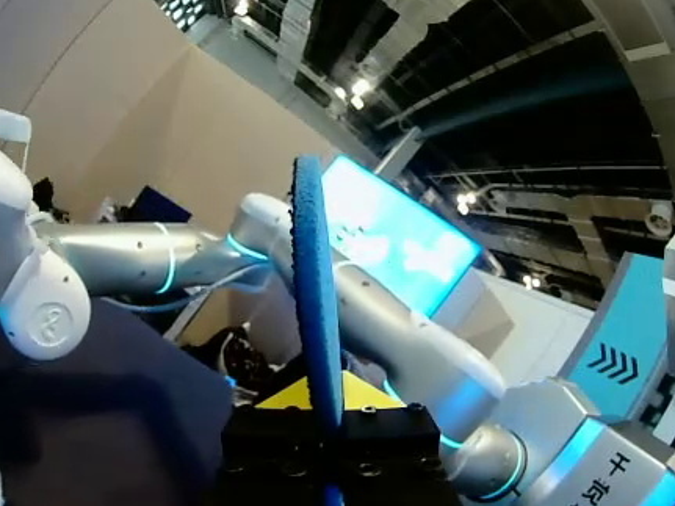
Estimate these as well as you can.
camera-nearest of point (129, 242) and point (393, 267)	point (129, 242)
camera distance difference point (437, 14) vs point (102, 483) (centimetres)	360
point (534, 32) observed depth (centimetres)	356
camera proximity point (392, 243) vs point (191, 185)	point (392, 243)
